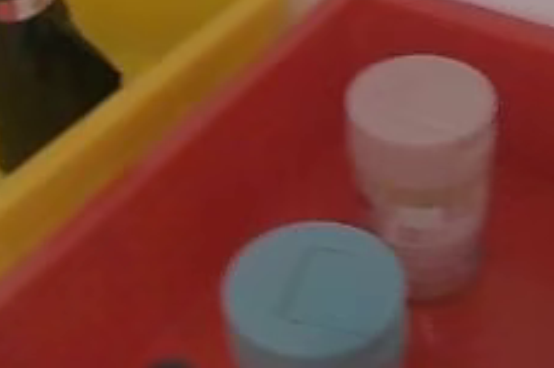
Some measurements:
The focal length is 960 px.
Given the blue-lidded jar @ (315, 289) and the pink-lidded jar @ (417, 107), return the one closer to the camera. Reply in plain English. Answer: I'd say the blue-lidded jar.
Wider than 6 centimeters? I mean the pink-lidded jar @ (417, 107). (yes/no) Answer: No
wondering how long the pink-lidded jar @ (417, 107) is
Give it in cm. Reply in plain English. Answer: My estimate is 8.9 centimeters.
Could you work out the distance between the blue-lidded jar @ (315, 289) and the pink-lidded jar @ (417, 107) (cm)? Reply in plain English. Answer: Estimated: 8.5 centimeters.
